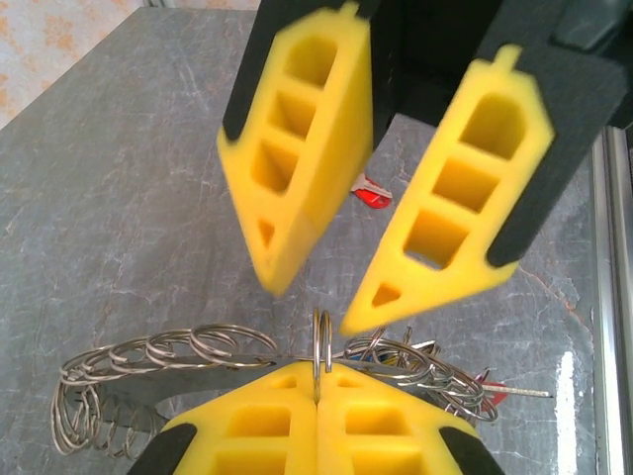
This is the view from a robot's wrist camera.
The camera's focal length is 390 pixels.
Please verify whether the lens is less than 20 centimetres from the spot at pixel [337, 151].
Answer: yes
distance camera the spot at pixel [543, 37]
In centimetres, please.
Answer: 6.8
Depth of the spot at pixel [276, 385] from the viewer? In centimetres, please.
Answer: 7.9
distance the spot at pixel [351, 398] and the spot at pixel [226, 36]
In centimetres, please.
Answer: 63.2
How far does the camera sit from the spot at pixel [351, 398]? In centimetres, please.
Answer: 7.3
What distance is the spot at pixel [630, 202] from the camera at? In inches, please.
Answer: 12.7
